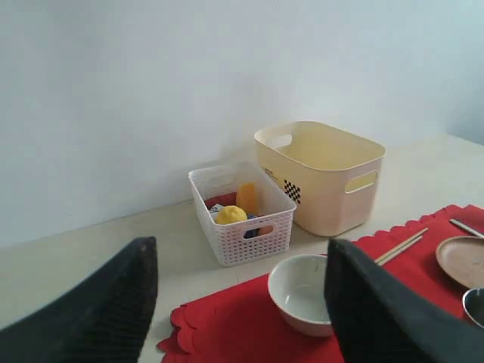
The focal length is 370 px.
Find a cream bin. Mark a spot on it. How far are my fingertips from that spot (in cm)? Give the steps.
Where the fingertips would meet: pixel (245, 263), depth ≈ 12.0 cm
Cream bin: pixel (325, 177), depth ≈ 61.4 cm
Forward = object depth − fingertip depth = 61.4 − 12.0 = 49.4 cm
Right of the fingertips ≈ 13.8 cm
Down from the fingertips ≈ -1.1 cm
Total distance = √(forward² + right² + down²) = √(49.4² + 13.8² + (-1.1)²) = 51.3 cm
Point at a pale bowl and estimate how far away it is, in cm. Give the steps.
Location: (299, 291)
Opposite edges: (295, 255), (302, 332)
Span in pixels = √((302 − 295)² + (332 − 255)²) = 77 px
Real span ≈ 11.1 cm
Distance from the camera = focal length × real span ÷ span in pixels = 370 × 11.1 ÷ 77 = 53.3 cm
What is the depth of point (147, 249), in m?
0.106
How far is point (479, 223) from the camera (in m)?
0.693
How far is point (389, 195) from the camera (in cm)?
80.9
